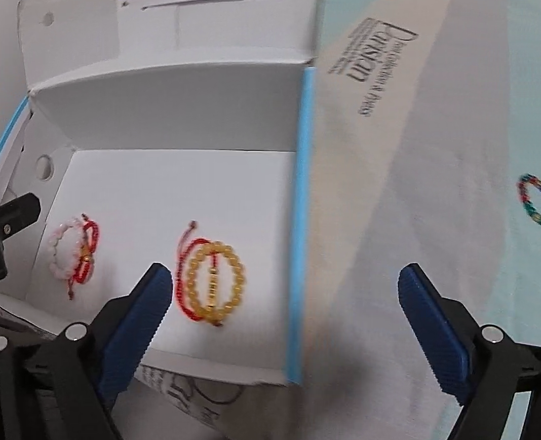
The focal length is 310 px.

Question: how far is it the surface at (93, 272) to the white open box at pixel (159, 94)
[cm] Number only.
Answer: 20.1

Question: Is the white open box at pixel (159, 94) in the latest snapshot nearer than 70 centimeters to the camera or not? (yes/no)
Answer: Yes

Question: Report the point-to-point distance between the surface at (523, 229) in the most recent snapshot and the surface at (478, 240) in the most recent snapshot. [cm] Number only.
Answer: 6.7

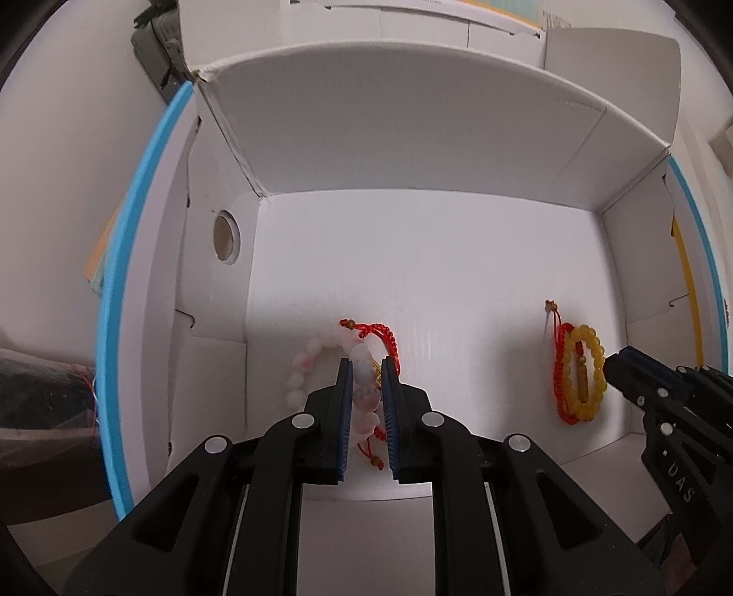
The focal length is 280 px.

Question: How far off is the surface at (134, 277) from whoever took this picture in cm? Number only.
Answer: 7.3

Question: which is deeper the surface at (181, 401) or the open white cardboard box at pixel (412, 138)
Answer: open white cardboard box at pixel (412, 138)

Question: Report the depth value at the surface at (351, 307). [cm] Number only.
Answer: 18.2

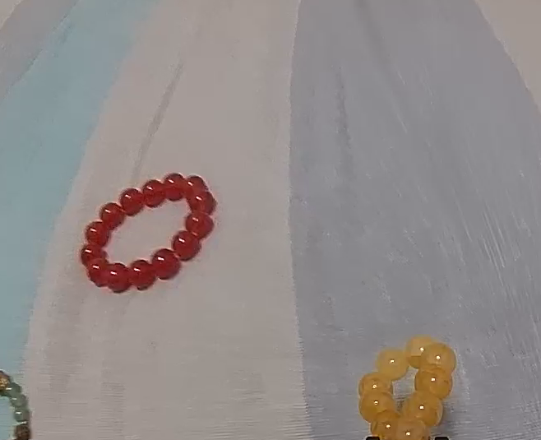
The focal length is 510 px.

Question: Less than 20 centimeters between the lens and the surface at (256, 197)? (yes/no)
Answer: No

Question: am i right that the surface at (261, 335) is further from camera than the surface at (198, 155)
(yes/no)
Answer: No

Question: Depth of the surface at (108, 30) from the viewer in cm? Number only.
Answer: 47.3

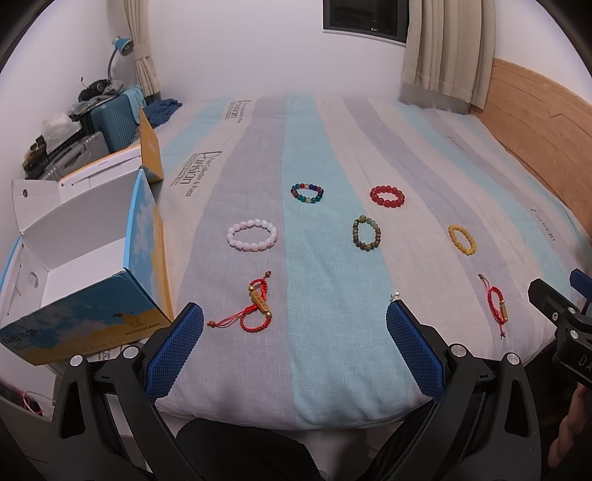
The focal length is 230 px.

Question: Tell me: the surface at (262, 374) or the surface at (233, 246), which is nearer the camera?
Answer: surface at (262, 374)

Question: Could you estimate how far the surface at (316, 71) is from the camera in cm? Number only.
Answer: 97.6

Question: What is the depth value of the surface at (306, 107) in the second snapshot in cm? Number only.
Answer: 12.4

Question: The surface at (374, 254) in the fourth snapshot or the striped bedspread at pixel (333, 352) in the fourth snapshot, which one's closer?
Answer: striped bedspread at pixel (333, 352) in the fourth snapshot

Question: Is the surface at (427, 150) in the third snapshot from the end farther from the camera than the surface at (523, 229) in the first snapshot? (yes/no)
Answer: No

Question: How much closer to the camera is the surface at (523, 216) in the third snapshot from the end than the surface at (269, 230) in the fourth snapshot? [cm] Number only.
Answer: 15.8

